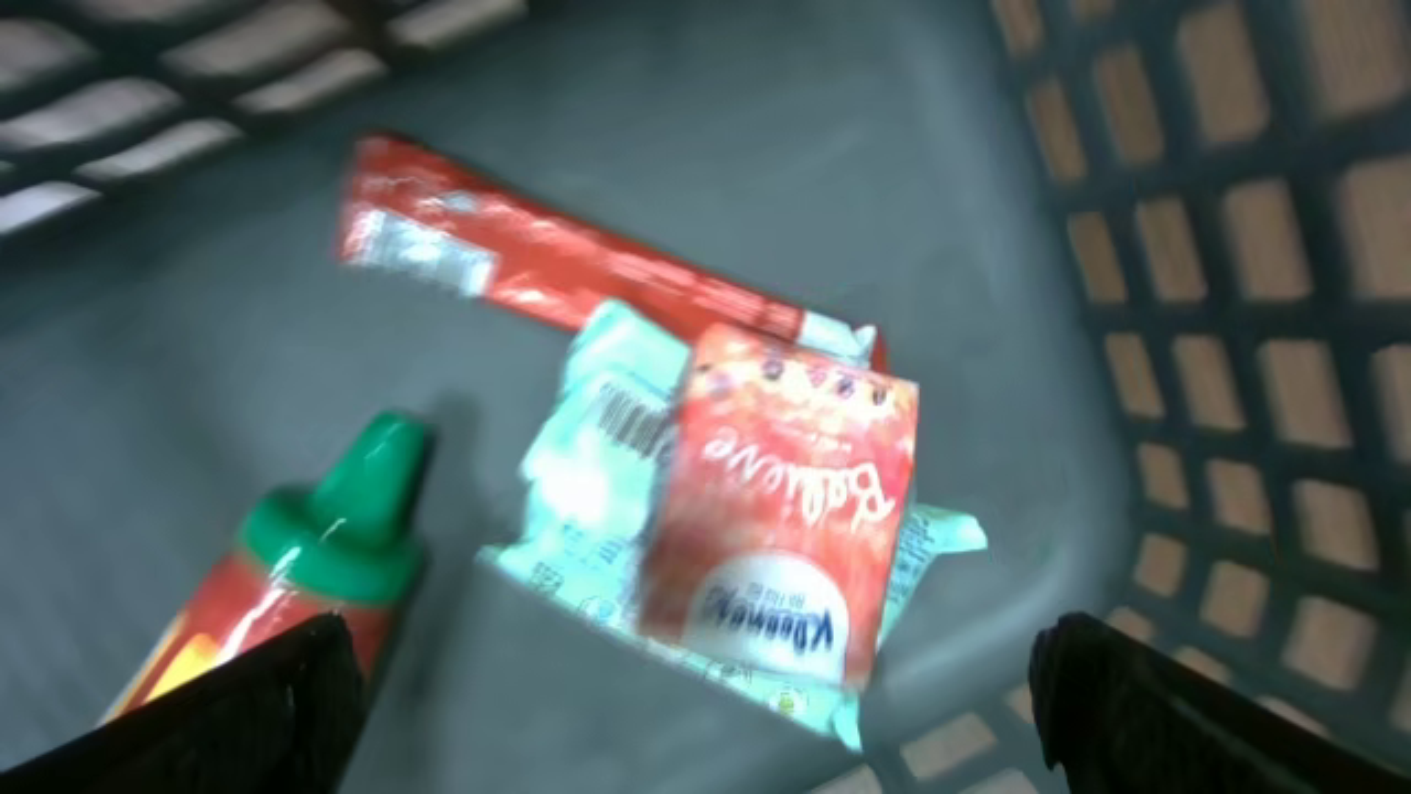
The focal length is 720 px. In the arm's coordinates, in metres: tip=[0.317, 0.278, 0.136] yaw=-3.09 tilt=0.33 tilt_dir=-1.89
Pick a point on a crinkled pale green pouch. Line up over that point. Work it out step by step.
Crinkled pale green pouch: pixel (600, 448)
Spot straight below the gripper: (667, 514)
Offset right in the picture ~ -0.015 m
Offset up in the picture ~ 0.007 m
Picture right, in the arm's axes = (cos(yaw), sin(yaw)) = (cos(-3.09), sin(-3.09)) = (-0.999, -0.052)
Picture up, in the arm's axes = (-sin(yaw), cos(yaw)) = (0.052, -0.999)
Move = offset right * picture right + offset up * picture up = -0.015 * (-0.999, -0.052) + 0.007 * (0.052, -0.999) = (0.015, -0.006) m
Goal = tip + move = (0.317, 0.278) + (0.015, -0.006) = (0.332, 0.272) m
Distance to move = sqrt(0.015**2 + (-0.006)**2) = 0.016 m
Lined up already (within 0.02 m)? 0.016 < 0.02, so yes
